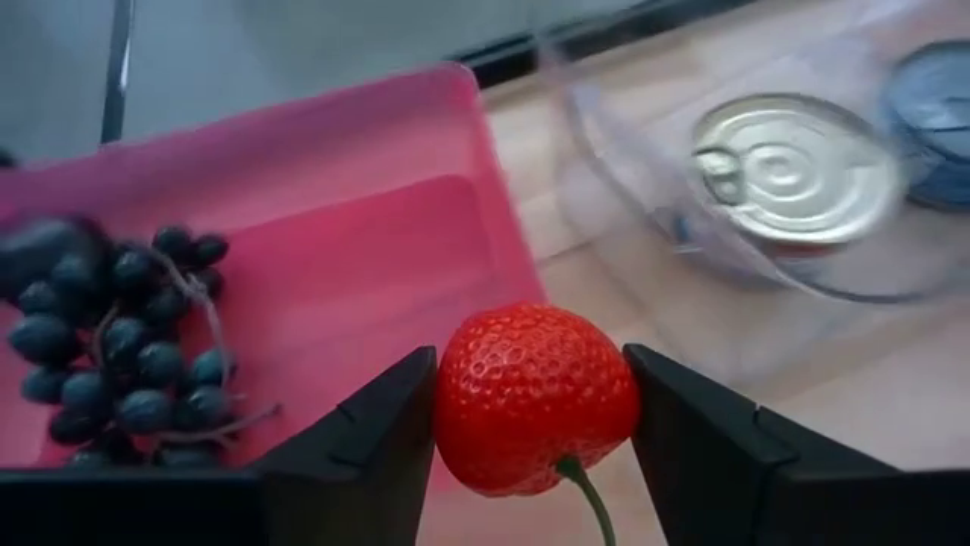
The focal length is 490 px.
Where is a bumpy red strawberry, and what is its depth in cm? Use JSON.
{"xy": [534, 398], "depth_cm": 8.2}
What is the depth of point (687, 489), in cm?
7.7
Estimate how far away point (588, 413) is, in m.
0.084
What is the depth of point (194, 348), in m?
0.244
